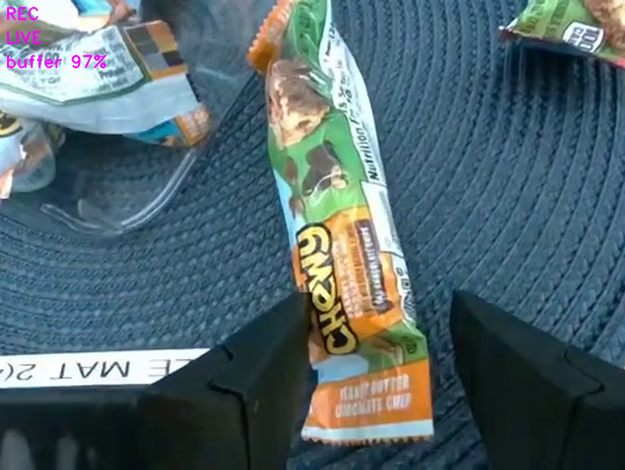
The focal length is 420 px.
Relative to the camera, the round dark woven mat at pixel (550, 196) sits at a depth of 12.2 cm.
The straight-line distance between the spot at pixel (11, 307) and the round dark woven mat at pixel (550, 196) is 17.1 cm.
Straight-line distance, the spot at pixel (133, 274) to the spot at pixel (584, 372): 12.4 cm.
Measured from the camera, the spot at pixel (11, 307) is 13.9 cm away.
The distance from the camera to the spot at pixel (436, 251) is 12.2 cm.
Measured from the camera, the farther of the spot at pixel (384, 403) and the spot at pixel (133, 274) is the spot at pixel (133, 274).
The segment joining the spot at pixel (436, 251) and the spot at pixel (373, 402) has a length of 4.7 cm.
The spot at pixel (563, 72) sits 13.8 cm from the camera.
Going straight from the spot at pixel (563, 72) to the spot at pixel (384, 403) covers 12.4 cm.
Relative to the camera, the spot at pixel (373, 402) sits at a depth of 10.1 cm.
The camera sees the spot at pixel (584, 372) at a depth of 6.1 cm.
